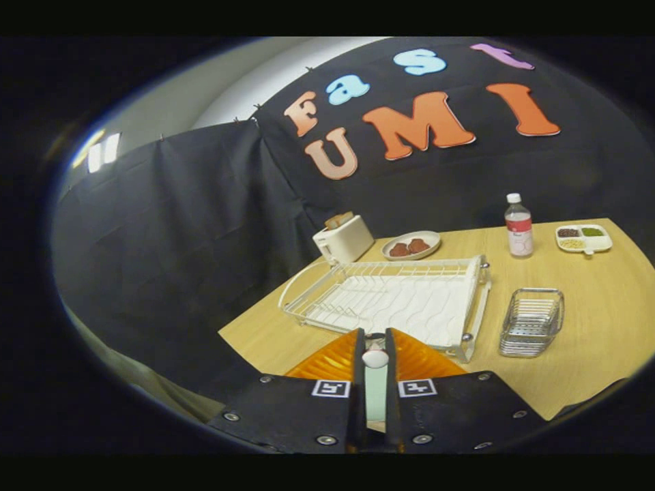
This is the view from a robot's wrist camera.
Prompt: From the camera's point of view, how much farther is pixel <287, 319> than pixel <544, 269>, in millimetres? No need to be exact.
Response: About 297 millimeters

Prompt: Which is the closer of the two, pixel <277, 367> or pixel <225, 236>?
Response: Pixel <277, 367>

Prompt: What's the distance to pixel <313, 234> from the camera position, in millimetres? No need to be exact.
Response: About 1235 millimeters

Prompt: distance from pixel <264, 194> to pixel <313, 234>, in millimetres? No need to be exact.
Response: About 383 millimeters

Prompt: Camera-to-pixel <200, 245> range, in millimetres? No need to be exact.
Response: About 979 millimeters

